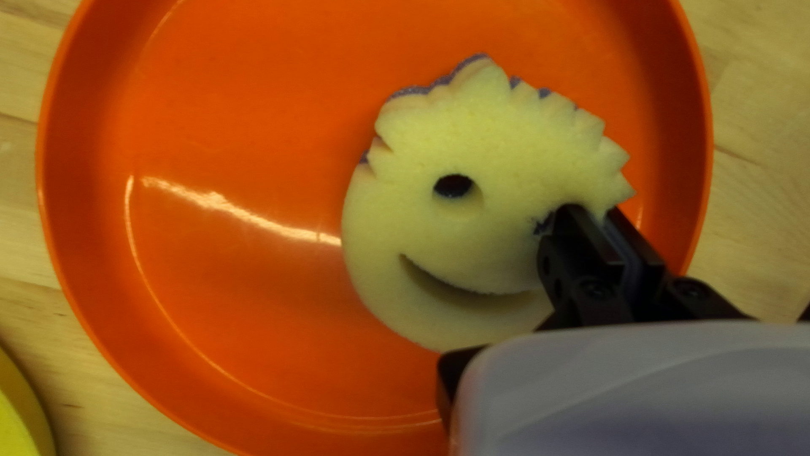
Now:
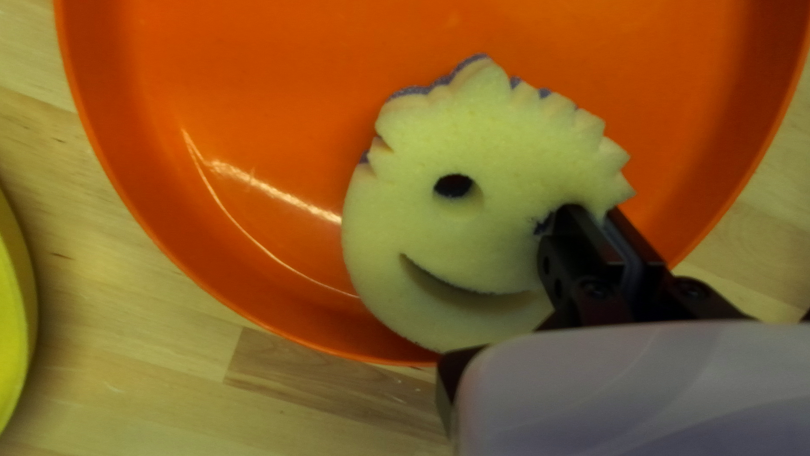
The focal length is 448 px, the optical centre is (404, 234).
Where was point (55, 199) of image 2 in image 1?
[61, 361]
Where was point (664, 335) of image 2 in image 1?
on the gripper
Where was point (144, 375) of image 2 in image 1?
out of view
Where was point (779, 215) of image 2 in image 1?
hidden
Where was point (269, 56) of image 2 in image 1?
[239, 231]
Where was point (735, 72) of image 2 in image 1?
[658, 202]
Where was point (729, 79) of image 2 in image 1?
[653, 207]
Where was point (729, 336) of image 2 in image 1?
on the gripper
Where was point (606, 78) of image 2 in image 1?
hidden
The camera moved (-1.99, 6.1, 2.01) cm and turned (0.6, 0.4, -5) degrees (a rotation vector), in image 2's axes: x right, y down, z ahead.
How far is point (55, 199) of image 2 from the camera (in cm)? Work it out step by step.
Match in image 1: (61, 361)
Lens distortion: small
Corrected for the turn = (61, 361) rotated by (-0.6, -0.4, 5) degrees = (45, 336)
Parallax in y = 336 − 199 = 137 px
Pixels from centre = 336 − 234 = 102 px
Depth = (focal length × move down − pixels from centre × move ahead) ÷ parallax = (448 × 6.1 − 102 × 2.01) ÷ 137 = (2732.8 − 205.02) ÷ 137 = 2527.78 ÷ 137 = 18.5 cm
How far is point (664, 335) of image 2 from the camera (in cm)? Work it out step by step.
Match in image 1: it moves with the camera, so can't triangulate
Depth ≈ 7.7 cm
